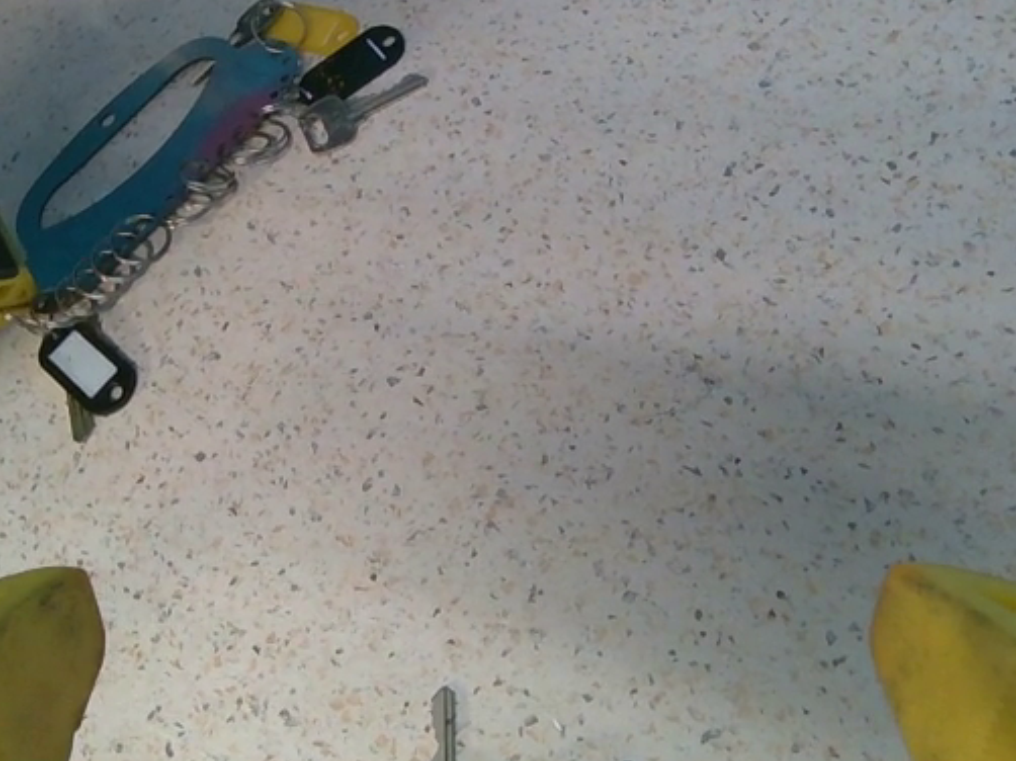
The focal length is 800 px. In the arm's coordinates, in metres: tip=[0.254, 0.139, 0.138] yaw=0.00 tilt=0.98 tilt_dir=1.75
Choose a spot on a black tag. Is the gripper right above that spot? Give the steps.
Black tag: pixel (373, 53)
Going straight down, the gripper lands at: (617, 681)
Gap right in the image ≈ -0.076 m
Gap up in the image ≈ 0.235 m
Image right, in the arm's axes = (cos(yaw), sin(yaw)) = (cos(0.00), sin(0.00)) = (1.000, 0.000)
Image up, in the arm's axes = (-sin(yaw), cos(yaw)) = (0.000, 1.000)
Move = gap right × image right + gap up × image up = -0.076 × (1.000, 0.000) + 0.235 × (0.000, 1.000) = (-0.076, 0.235) m
Goal = tip + move = (0.254, 0.139) + (-0.076, 0.235) = (0.178, 0.374) m
Distance to move = √((-0.076)² + 0.235²) = 0.247 m
Lined up (within 0.02 m)? 0.247 ≥ 0.02, so no
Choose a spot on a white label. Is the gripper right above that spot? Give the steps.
White label: pixel (75, 357)
Going straight down, the gripper lands at: (617, 681)
Gap right in the image ≈ -0.190 m
Gap up in the image ≈ 0.114 m
Image right, in the arm's axes = (cos(yaw), sin(yaw)) = (cos(0.00), sin(0.00)) = (1.000, 0.000)
Image up, in the arm's axes = (-sin(yaw), cos(yaw)) = (0.000, 1.000)
Move = gap right × image right + gap up × image up = -0.190 × (1.000, 0.000) + 0.114 × (0.000, 1.000) = (-0.190, 0.114) m
Goal = tip + move = (0.254, 0.139) + (-0.190, 0.114) = (0.064, 0.253) m
Distance to move = √((-0.190)² + 0.114²) = 0.222 m
Lined up (within 0.02 m)? 0.222 ≥ 0.02, so no
